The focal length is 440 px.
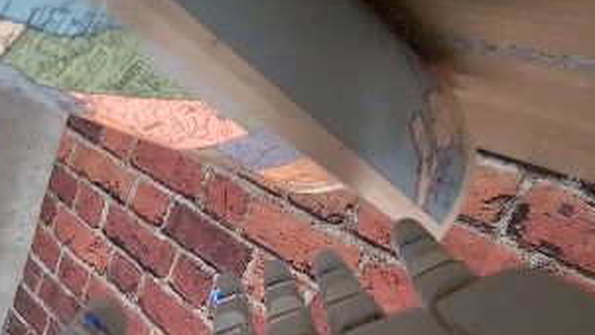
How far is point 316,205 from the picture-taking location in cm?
59.9

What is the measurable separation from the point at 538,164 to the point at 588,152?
10.0 centimetres

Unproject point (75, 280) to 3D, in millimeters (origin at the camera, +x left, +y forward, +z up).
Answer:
(444, 797, -206)

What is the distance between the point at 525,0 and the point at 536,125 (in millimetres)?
178

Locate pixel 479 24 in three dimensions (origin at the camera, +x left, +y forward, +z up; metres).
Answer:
(-0.089, 0.255, 0.064)

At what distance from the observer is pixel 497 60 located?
286 mm

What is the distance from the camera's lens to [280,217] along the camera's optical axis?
0.618 meters

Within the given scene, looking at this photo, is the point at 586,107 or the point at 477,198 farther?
the point at 477,198

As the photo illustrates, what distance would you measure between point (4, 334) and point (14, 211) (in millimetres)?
274

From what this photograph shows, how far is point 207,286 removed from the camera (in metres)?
0.650

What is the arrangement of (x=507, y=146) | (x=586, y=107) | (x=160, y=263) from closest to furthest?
(x=586, y=107) < (x=507, y=146) < (x=160, y=263)

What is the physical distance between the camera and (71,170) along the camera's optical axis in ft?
2.791

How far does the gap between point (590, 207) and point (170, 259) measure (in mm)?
543

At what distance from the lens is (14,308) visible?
0.889 metres

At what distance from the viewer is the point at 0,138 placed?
83.1 centimetres

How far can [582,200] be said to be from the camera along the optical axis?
1.574ft

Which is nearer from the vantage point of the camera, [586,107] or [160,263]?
[586,107]

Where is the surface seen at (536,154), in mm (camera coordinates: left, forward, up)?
(-216, 458, 6)

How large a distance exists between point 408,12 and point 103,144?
0.699m

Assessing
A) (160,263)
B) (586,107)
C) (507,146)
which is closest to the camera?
(586,107)

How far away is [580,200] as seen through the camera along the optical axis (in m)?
0.480

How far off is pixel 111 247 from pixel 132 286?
89 mm
